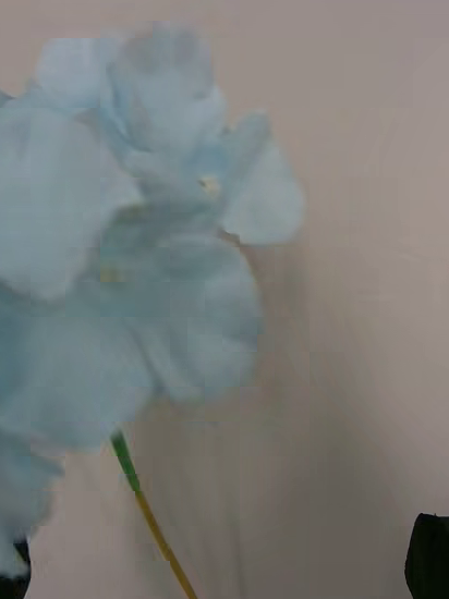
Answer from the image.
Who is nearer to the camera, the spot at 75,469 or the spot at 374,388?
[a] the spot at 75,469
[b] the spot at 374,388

a

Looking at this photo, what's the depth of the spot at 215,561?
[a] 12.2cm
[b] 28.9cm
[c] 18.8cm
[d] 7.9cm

c

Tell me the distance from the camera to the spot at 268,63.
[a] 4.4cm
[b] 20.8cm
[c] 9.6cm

b

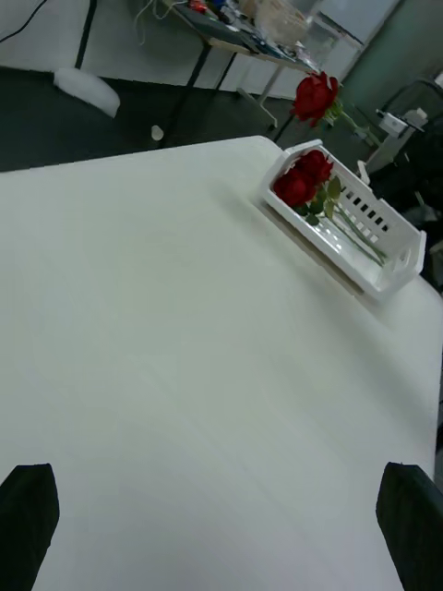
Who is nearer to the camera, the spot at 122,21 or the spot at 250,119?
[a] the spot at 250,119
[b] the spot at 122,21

b

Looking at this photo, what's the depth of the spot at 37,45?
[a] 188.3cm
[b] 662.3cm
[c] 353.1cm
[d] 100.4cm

a

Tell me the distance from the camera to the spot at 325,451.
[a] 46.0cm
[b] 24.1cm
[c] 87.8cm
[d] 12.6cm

a

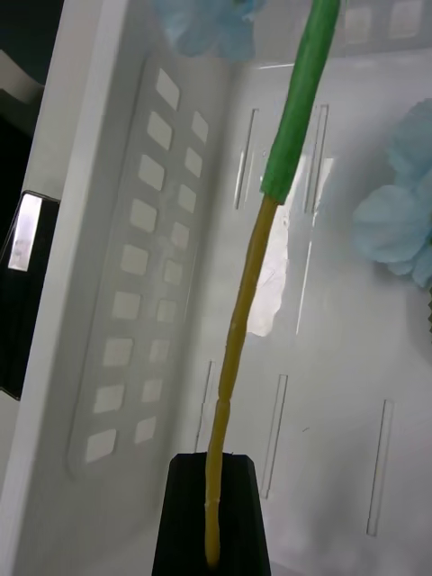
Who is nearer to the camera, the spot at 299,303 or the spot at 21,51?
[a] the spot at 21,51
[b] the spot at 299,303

b

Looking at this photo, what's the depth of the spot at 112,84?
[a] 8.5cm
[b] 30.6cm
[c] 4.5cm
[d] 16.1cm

d

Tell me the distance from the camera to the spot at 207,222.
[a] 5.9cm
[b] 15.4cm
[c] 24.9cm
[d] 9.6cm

c

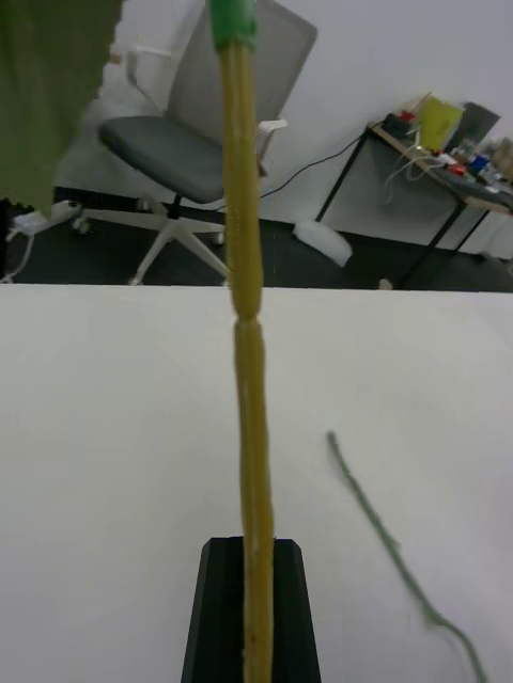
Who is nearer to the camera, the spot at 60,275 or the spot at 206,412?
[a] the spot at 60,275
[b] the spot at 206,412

b

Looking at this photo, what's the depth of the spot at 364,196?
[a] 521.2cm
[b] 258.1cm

b

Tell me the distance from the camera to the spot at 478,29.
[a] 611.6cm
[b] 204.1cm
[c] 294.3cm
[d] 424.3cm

b

